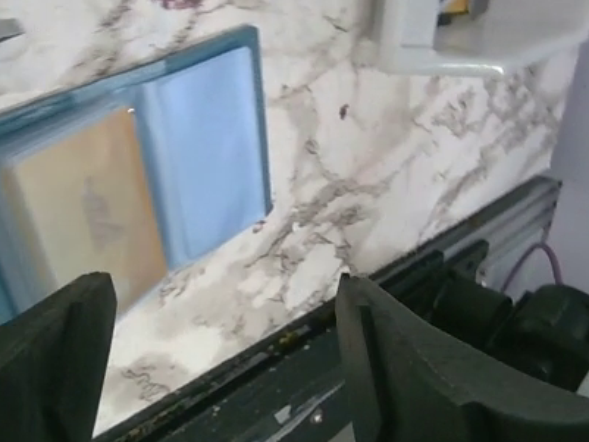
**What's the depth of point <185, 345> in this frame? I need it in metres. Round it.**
Roughly 0.32m.

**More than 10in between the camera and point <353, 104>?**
Yes

